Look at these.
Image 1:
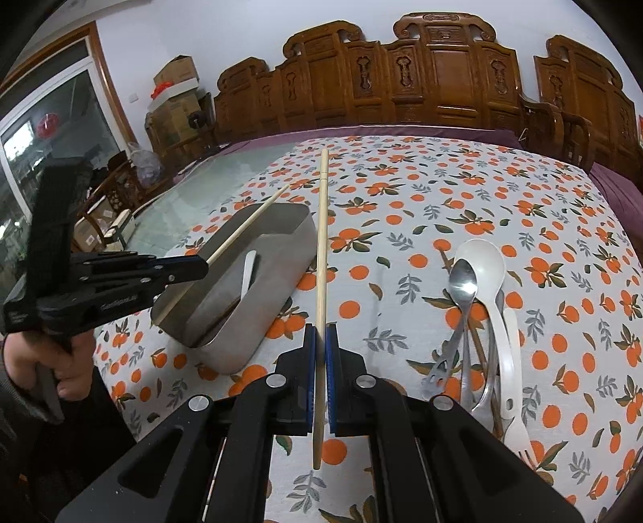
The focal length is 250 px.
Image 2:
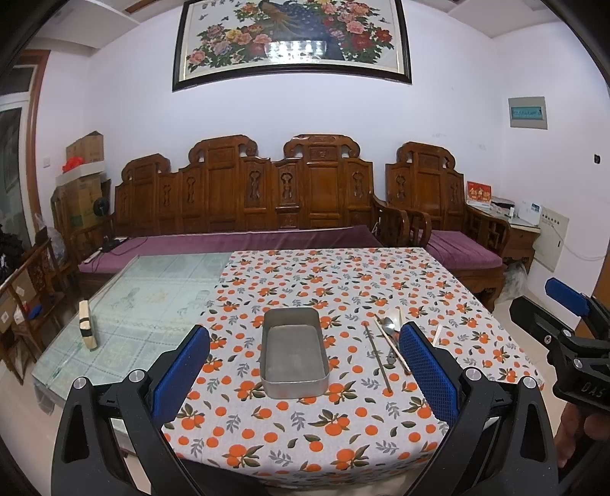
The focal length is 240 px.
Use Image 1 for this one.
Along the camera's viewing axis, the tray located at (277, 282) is 24 centimetres out.
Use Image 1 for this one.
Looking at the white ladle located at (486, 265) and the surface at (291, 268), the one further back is the surface at (291, 268).
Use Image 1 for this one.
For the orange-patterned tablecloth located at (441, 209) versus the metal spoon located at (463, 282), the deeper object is the orange-patterned tablecloth.
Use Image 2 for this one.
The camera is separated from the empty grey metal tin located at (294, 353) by 47 centimetres.
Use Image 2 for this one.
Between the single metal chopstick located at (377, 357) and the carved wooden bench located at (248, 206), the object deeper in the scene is the carved wooden bench.
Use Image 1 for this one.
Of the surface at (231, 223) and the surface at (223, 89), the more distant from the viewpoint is the surface at (223, 89).
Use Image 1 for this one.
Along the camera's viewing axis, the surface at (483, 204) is 30 centimetres out.
